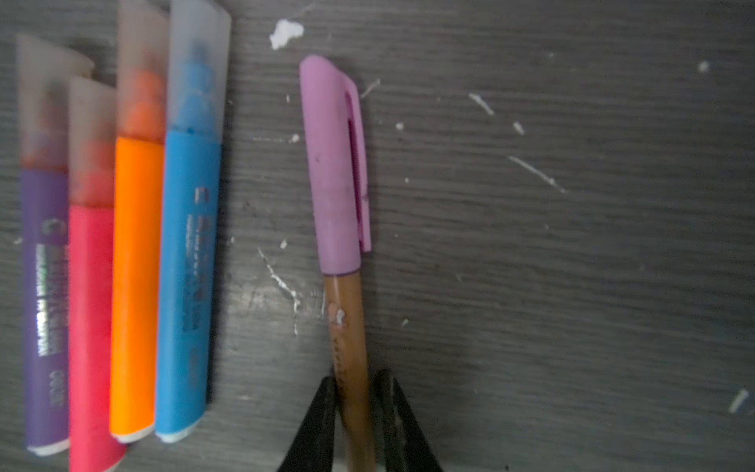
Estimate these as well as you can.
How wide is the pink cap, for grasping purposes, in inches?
0.7 inches
